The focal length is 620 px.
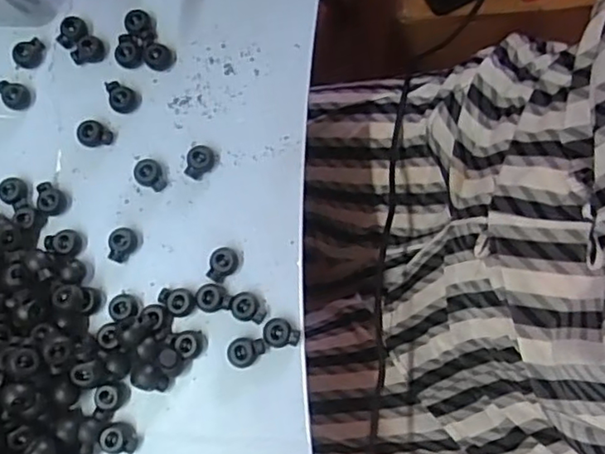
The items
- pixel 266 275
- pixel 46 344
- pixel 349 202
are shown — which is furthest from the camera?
pixel 349 202

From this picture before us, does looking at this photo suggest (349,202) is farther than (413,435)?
Yes

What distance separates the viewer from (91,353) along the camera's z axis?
36.5cm

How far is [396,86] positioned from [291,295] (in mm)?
282

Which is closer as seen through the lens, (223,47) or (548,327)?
(548,327)

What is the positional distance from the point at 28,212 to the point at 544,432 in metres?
0.399

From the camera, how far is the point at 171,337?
1.253ft

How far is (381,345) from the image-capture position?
1.764 ft

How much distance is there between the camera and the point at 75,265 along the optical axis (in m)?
0.391

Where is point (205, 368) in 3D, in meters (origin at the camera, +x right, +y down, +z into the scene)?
(-0.060, 0.088, 0.386)

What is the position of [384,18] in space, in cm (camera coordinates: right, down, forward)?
(9.7, -24.6, 73.4)

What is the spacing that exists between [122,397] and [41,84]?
21.9cm

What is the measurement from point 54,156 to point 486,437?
0.386 meters

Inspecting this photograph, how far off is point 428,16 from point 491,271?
1.223 feet

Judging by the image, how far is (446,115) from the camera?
1.764 ft

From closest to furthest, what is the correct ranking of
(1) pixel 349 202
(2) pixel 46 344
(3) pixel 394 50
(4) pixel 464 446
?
(2) pixel 46 344 → (4) pixel 464 446 → (1) pixel 349 202 → (3) pixel 394 50

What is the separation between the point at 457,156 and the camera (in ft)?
1.689

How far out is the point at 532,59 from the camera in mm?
529

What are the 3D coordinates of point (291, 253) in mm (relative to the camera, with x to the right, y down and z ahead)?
(-7, 17, 398)

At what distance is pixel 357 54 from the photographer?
759 mm

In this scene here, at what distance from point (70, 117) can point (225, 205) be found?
122 mm

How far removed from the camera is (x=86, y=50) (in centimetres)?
42.1

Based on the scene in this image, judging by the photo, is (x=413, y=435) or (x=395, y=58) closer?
(x=413, y=435)
